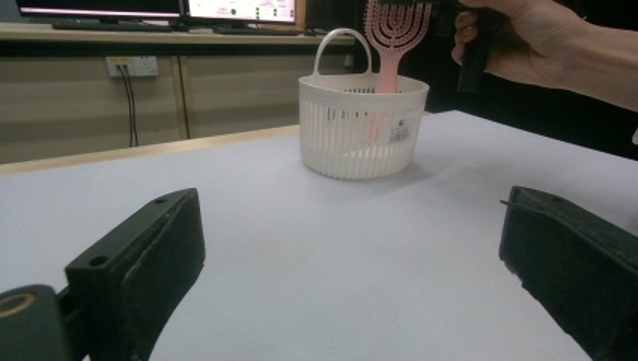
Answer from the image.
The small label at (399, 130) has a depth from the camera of 14 in.
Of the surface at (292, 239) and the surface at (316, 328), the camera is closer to the surface at (316, 328).
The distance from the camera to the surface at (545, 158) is 19 in.
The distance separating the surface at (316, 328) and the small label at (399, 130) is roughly 9 in.
